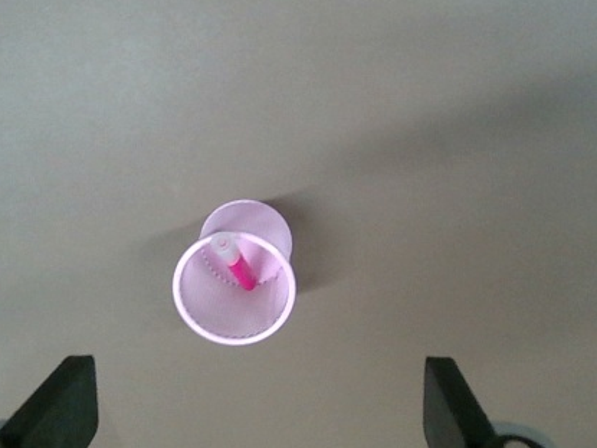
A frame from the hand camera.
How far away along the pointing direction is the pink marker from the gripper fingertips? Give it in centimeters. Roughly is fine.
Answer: Approximately 23 centimeters.
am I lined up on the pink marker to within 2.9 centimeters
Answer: No.
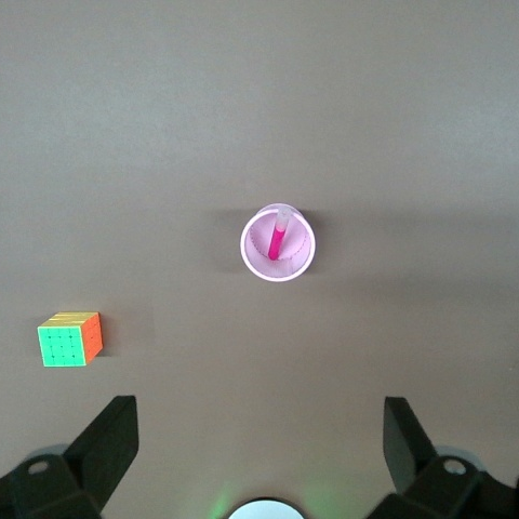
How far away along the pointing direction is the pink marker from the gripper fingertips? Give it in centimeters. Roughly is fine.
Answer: Approximately 34 centimeters.
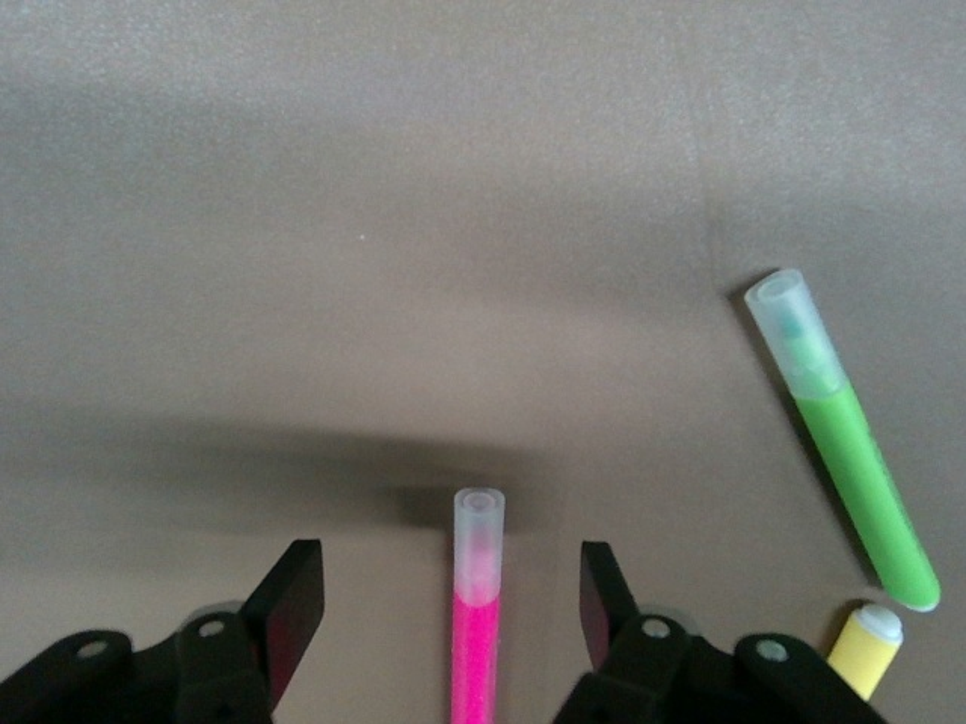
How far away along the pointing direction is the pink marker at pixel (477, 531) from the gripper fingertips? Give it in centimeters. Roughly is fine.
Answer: Approximately 2 centimeters.
